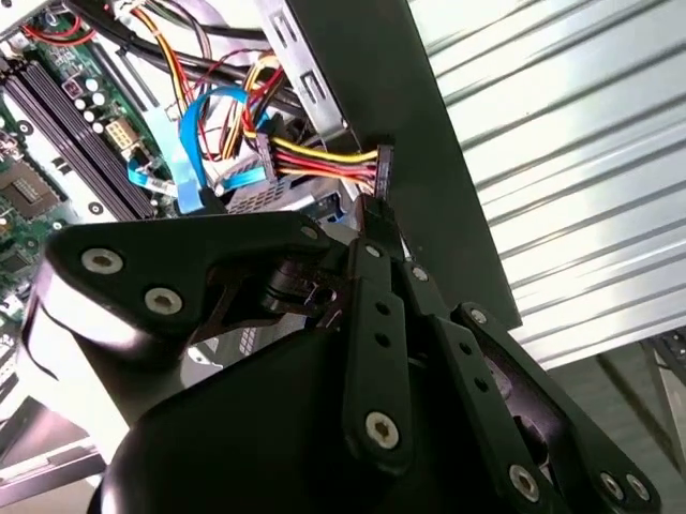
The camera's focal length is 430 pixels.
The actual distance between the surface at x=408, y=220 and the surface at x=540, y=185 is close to 23.8 cm.
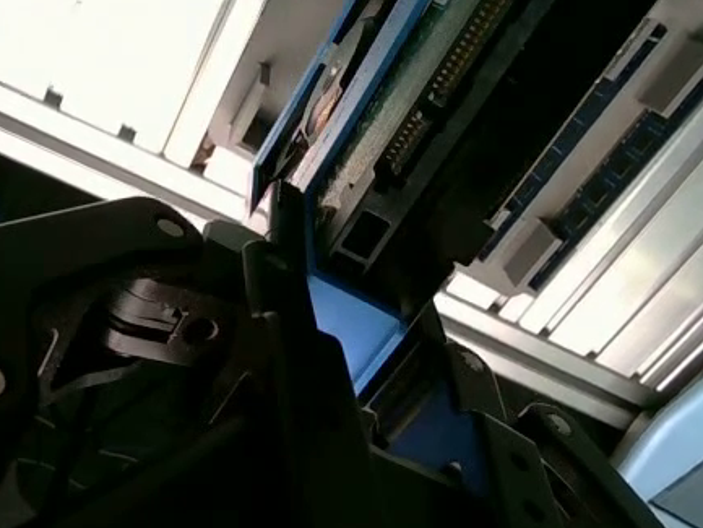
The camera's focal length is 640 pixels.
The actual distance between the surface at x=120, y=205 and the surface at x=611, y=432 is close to 45.2 cm.
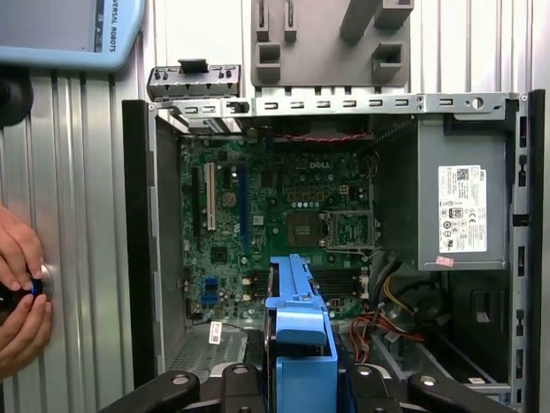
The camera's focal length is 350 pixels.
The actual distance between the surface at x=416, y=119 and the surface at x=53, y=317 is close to 52.7 cm.
